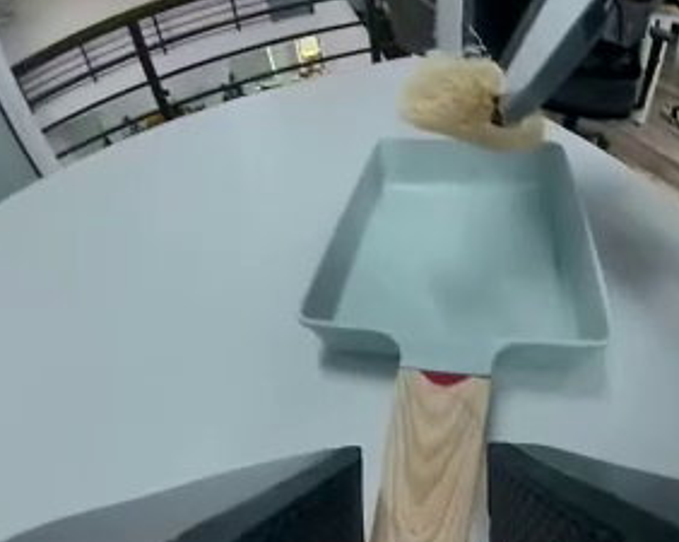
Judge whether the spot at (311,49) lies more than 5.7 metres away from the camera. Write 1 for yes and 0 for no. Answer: 0
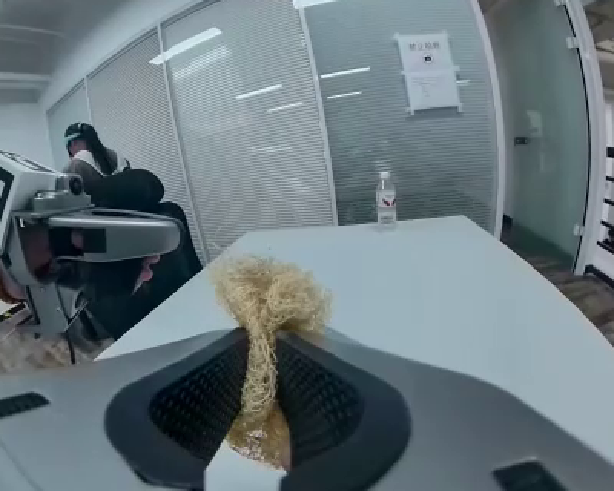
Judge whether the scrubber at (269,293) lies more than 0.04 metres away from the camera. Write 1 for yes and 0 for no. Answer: 1
